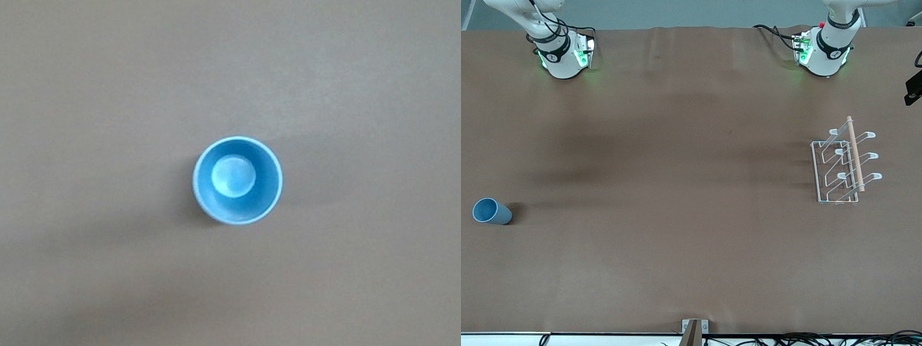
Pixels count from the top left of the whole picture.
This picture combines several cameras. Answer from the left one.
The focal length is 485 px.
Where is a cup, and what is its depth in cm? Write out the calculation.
Pixel: (239, 180)
Endpoints: (208, 214), (265, 148)
Apparent size = sqrt((265 - 208)^2 + (214 - 148)^2) = 87 px
Physical size ≈ 8.8 cm
Depth = focal length * physical size / apparent size = 485 * 8.8 / 87 = 49.1 cm
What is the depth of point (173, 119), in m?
0.526
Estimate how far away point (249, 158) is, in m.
0.517
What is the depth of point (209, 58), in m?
0.516
